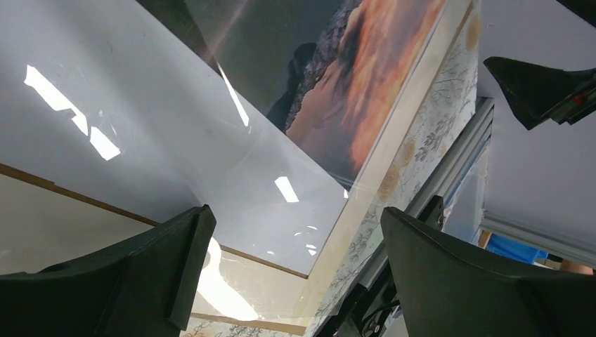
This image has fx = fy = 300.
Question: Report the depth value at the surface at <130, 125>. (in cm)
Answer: 11.9 cm

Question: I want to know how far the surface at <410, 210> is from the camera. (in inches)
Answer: 14.3 in

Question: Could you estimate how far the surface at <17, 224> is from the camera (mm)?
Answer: 103 mm

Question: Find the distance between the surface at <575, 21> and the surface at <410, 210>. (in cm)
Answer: 30.8 cm

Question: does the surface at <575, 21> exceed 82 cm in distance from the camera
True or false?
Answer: false

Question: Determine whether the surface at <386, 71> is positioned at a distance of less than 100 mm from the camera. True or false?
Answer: false

